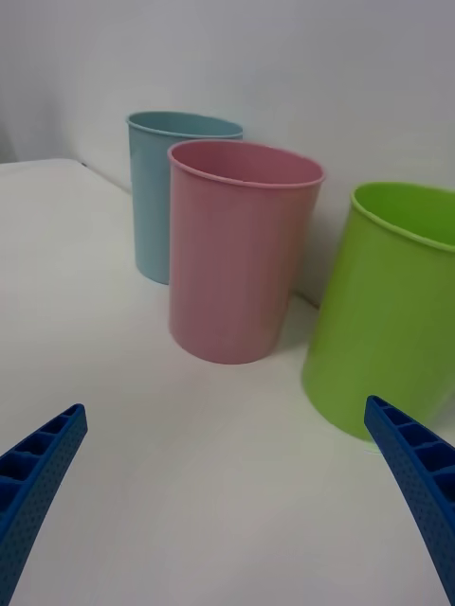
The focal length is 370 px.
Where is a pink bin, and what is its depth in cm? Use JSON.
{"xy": [237, 230], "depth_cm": 34.9}
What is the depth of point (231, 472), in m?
0.339
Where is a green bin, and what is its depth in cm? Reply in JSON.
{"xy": [388, 310], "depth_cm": 30.4}
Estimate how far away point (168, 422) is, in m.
0.375
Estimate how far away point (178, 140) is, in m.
0.451
